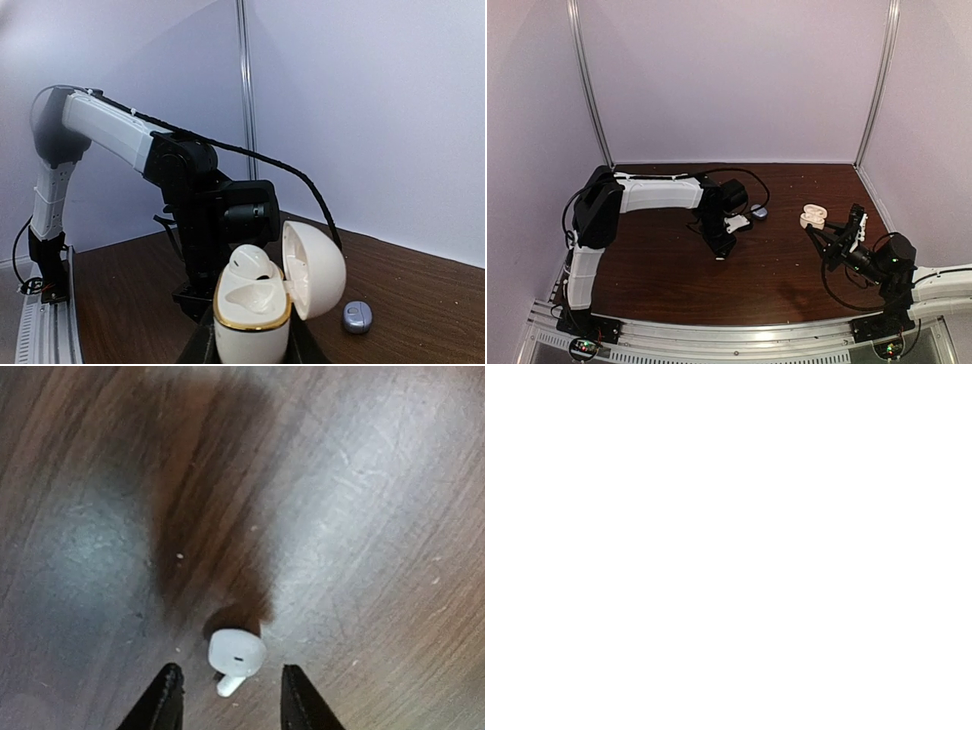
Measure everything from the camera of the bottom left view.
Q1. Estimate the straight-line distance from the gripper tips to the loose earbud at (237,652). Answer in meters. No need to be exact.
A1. 0.01

